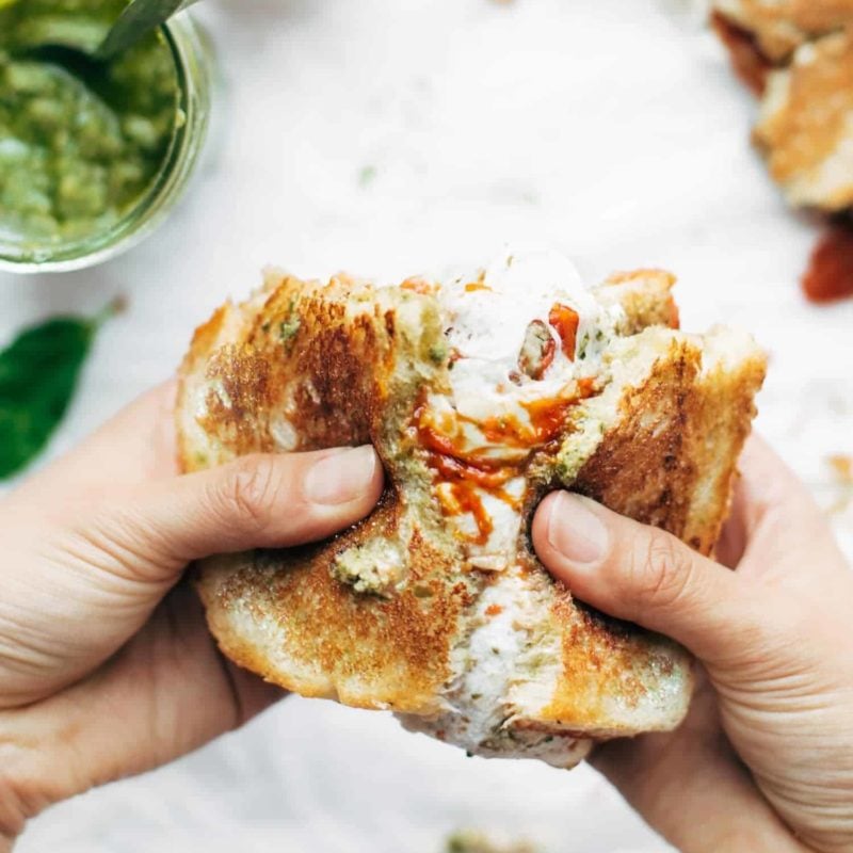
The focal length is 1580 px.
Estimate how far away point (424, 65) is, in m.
0.503
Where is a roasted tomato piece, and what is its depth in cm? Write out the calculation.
Position in the image: (536, 351)
Edge pixels: (532, 379), (541, 320)
Size in pixels = √((541 − 532)² + (379 − 320)²) = 60 px
Actual size ≈ 1.3 cm
Distance = focal length × actual size ÷ size in pixels = 1580 × 1.3 ÷ 60 = 34.2 cm
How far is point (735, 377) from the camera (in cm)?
38.1
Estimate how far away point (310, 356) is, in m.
0.373
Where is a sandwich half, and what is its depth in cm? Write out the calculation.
Position in the image: (467, 491)
Edge pixels: (186, 469), (731, 473)
Size in pixels = √((731 − 186)² + (473 − 469)²) = 545 px
Actual size ≈ 12.8 cm
Distance = focal length × actual size ÷ size in pixels = 1580 × 12.8 ÷ 545 = 37.1 cm
